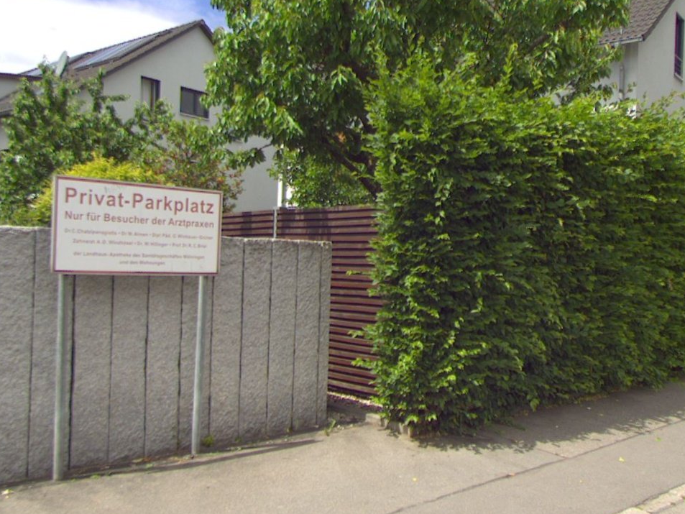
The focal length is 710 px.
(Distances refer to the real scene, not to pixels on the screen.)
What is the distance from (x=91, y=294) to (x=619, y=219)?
514 centimetres

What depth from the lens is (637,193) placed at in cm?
738

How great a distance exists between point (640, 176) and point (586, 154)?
45.3 inches

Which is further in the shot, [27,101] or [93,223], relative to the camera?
[27,101]

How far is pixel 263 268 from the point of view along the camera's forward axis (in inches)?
226

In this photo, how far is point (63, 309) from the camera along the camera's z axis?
180 inches

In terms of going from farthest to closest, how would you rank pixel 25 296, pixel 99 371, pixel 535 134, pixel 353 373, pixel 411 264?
pixel 353 373, pixel 535 134, pixel 411 264, pixel 99 371, pixel 25 296

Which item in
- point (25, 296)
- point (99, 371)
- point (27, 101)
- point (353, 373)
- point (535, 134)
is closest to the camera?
point (25, 296)

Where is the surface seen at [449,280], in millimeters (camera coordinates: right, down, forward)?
(874, 189, 5831)

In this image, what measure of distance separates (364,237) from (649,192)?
2.83 metres

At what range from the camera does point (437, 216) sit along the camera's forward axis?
18.6 feet

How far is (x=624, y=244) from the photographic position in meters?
7.31

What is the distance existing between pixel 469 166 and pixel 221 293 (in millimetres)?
2260

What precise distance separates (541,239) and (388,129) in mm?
1852

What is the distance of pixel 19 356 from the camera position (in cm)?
454

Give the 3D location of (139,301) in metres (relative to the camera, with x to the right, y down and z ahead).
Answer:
(-1.44, 0.30, 5.06)

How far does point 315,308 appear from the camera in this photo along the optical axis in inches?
239

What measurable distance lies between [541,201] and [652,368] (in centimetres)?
288

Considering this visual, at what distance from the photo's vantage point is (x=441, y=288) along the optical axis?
5826mm

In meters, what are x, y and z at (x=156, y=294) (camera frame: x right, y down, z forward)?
(-1.34, 0.26, 5.14)

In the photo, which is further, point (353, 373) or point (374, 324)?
point (353, 373)

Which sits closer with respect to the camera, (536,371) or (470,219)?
(470,219)

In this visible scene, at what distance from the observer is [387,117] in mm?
5874
